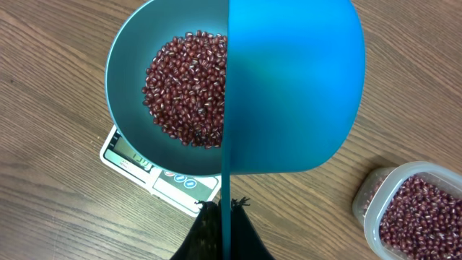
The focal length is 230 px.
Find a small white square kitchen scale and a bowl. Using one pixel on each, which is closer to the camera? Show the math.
Small white square kitchen scale: pixel (182, 190), depth ≈ 29.3 cm
Bowl: pixel (161, 21), depth ≈ 22.5 cm
Depths: 22.5 < 29.3
Closer: bowl
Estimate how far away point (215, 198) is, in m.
0.297
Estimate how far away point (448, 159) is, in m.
0.314
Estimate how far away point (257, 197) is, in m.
0.312
